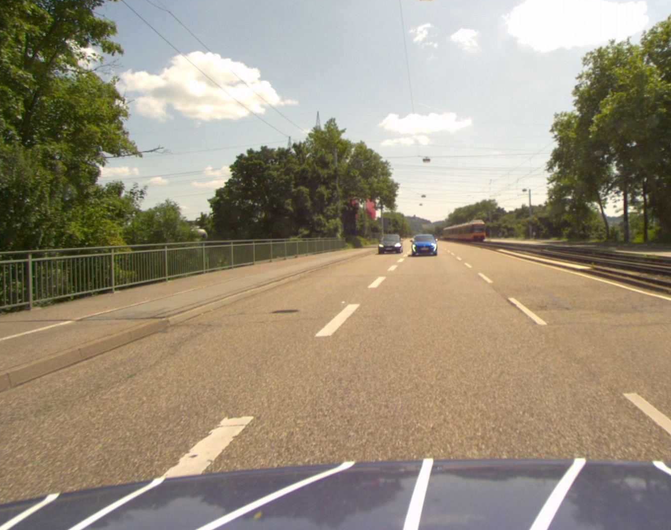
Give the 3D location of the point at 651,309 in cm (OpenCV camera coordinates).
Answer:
(642, 94, 810)

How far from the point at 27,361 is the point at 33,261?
5.60 meters

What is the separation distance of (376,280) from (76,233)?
933 cm

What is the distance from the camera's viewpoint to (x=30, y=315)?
10.8 metres

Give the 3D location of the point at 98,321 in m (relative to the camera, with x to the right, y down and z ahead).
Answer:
(-4.34, 1.04, 9.82)

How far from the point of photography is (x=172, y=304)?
11.5m

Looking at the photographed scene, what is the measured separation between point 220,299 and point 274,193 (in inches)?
1361

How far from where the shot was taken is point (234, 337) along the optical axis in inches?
324

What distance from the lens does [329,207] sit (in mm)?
46791

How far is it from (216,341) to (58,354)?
201 centimetres

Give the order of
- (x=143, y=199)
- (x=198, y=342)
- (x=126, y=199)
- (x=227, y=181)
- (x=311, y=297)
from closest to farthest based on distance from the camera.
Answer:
1. (x=198, y=342)
2. (x=311, y=297)
3. (x=126, y=199)
4. (x=143, y=199)
5. (x=227, y=181)

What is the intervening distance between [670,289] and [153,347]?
42.2 feet

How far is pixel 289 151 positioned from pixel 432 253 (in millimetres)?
24504

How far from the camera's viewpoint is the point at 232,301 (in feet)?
37.9

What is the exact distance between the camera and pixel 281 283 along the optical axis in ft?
49.8

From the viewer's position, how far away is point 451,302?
10.3 m

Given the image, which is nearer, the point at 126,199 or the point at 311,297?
the point at 311,297

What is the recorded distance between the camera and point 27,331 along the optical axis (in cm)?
928

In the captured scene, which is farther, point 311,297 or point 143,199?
point 143,199

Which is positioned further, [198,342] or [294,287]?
[294,287]

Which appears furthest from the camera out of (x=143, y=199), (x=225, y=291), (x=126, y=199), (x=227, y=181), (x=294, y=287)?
(x=227, y=181)

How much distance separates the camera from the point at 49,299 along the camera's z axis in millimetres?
12012

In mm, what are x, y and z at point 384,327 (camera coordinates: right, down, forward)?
(930, 1097, 8023)
